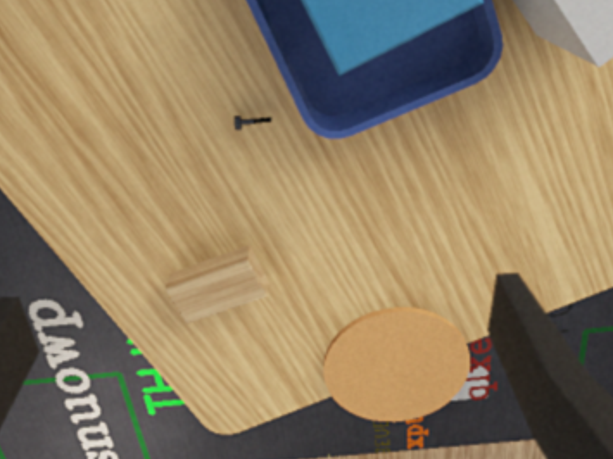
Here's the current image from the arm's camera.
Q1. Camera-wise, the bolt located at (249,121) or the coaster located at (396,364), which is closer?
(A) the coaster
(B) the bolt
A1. B

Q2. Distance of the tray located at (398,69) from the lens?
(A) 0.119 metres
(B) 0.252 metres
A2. B

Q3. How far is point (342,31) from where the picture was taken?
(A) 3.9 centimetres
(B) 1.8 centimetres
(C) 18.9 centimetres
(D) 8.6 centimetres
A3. C

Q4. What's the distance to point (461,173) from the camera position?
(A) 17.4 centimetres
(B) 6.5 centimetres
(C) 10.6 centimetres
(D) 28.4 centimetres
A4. D

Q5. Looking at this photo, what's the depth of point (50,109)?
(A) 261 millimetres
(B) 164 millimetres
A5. A

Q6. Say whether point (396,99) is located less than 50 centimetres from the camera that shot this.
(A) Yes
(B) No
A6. A

